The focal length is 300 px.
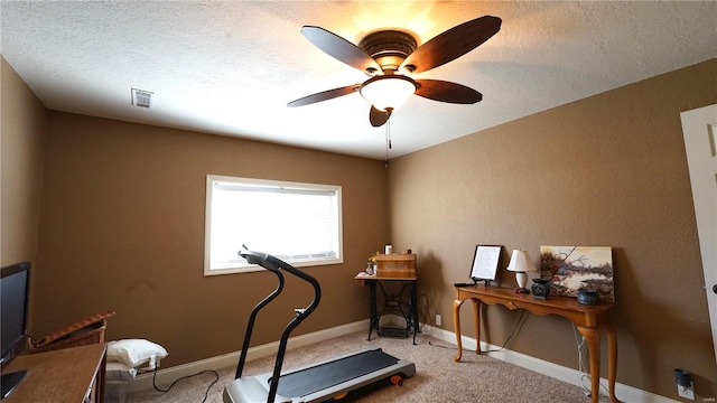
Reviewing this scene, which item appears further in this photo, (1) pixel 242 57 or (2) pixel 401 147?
(2) pixel 401 147

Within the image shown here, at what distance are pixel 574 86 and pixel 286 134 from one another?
8.87 feet

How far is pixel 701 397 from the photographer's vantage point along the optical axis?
6.64 feet

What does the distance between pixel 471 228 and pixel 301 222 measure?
2067mm

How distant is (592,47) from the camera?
1.88m

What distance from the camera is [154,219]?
292cm

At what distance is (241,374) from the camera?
8.66 feet

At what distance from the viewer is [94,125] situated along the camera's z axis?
2.73m

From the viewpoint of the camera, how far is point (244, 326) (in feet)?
10.8

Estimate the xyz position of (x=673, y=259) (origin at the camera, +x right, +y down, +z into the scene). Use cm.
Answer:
(224, 41, 216)

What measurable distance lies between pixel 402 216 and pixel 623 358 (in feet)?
8.76

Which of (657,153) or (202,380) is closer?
(657,153)

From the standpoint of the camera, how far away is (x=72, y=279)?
2561 millimetres

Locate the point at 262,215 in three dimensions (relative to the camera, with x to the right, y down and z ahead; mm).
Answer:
(-1141, 167, 3629)

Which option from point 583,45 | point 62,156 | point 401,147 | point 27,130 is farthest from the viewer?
point 401,147

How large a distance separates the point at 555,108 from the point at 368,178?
2.44 m

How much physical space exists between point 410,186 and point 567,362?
8.34ft

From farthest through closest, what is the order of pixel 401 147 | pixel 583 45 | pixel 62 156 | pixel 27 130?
pixel 401 147
pixel 62 156
pixel 27 130
pixel 583 45

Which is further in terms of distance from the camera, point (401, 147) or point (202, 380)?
point (401, 147)

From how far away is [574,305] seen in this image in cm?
231

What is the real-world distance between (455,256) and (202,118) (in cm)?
309

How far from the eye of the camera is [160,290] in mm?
2896

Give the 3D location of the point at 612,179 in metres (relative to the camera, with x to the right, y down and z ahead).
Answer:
(2.05, -0.18, 2.47)
